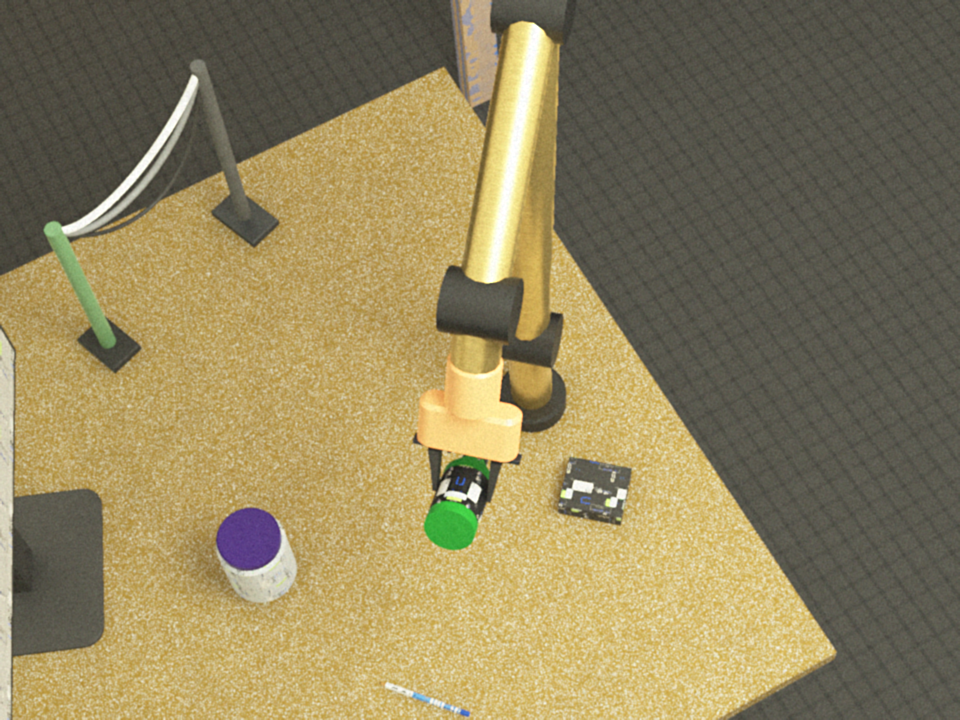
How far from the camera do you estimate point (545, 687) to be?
7.527ft

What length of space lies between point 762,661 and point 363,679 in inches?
19.56

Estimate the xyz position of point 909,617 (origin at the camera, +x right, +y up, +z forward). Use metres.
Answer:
(0.748, -0.448, 3.221)

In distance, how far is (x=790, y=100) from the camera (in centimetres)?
374.0

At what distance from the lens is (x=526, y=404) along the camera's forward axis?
7.948 feet

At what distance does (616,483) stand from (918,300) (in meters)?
1.330

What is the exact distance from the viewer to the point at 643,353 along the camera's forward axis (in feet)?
11.452

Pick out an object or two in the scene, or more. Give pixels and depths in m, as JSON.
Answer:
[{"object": "pencil", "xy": [426, 699], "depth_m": 2.288}, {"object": "bottle", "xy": [458, 503], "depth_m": 1.992}]

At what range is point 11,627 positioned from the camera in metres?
2.223

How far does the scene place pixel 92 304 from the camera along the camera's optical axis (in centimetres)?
243.3

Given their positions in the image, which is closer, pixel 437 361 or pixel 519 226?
pixel 519 226

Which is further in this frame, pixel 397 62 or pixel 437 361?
pixel 397 62

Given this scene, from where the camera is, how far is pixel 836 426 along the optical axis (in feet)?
11.150

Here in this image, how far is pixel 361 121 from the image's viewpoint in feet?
8.879

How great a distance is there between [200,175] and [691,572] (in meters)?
1.735

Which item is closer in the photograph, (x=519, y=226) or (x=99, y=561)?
(x=519, y=226)

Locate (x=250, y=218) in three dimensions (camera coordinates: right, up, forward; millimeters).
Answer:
(-325, 200, 2621)

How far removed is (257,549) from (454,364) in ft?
1.593
